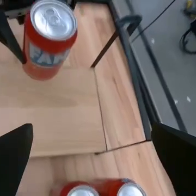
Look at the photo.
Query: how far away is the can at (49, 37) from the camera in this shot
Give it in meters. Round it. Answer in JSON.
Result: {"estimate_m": 0.19}
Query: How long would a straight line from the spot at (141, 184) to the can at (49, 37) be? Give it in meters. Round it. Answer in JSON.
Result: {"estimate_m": 0.37}
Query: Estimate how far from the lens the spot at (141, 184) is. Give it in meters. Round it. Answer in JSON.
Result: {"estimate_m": 0.41}
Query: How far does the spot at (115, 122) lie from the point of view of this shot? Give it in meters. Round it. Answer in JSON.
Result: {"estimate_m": 0.45}
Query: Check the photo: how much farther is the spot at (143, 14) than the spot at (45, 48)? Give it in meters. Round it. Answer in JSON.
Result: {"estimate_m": 1.96}
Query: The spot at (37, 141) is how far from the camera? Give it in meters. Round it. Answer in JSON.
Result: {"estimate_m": 0.32}
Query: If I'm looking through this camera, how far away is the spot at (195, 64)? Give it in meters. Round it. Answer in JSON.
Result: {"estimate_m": 2.12}
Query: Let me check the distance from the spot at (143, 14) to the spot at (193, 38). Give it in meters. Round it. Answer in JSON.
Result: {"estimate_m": 0.68}
